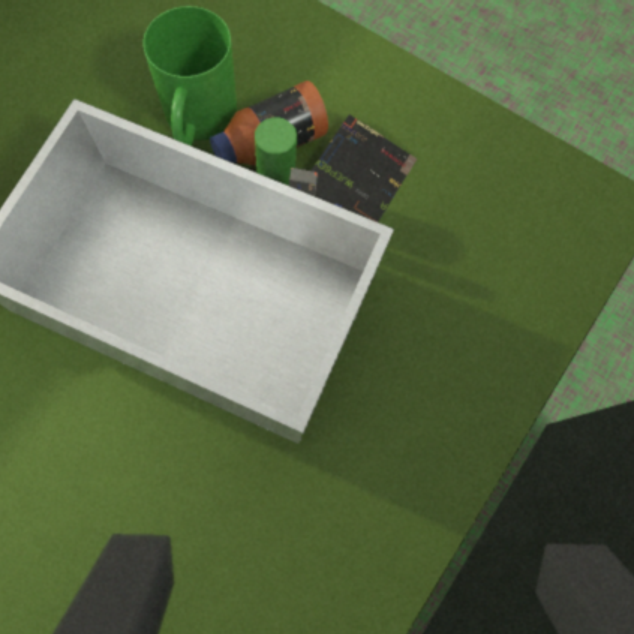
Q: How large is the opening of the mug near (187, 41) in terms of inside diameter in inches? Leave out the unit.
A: 2.9
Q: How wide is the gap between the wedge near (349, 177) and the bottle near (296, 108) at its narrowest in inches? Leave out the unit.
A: 0.3
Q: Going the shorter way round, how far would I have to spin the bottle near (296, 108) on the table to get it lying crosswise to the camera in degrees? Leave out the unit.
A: 30
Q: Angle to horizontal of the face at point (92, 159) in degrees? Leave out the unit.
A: 90
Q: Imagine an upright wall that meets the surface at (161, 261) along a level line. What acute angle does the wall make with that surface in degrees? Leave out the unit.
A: 90
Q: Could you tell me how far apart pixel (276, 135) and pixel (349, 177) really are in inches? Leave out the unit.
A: 4.0
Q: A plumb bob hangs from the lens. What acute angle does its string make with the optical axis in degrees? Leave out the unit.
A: 20
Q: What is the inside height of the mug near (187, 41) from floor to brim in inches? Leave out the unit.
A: 3.2
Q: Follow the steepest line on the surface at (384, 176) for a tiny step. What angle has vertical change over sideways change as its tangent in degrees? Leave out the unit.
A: 10
